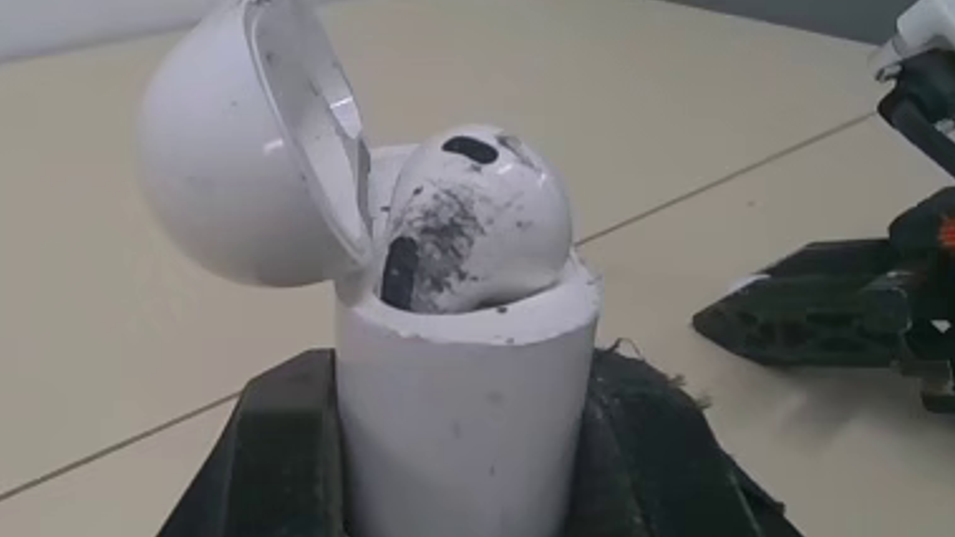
Which edge of the photo, right or left, is the rounded lid @ x=253, y=152 nearer to? Left
Turning the picture a quarter turn counterclockwise, is the earbud @ x=477, y=228 then below or above the rounded lid @ x=253, y=152? Above
